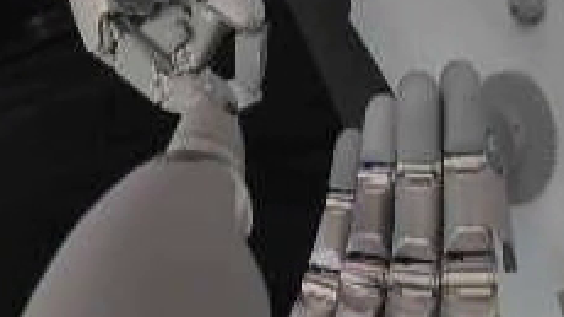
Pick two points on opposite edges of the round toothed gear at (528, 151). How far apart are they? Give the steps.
Physical size ≈ 5.6 cm
Opposite edges: (510, 72), (538, 194)
Size in pixels = √((538 - 510)² + (194 - 72)²) = 125 px
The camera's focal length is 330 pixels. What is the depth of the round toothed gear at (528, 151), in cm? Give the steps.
Distance = focal length × physical size / size in pixels = 330 × 5.6 / 125 = 14.8 cm
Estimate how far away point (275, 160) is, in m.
0.83
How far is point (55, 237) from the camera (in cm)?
76.4
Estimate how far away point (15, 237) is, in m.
0.77
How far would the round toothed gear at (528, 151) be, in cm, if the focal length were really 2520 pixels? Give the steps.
Distance = focal length × physical size / size in pixels = 2520 × 5.6 / 125 = 112.9 cm
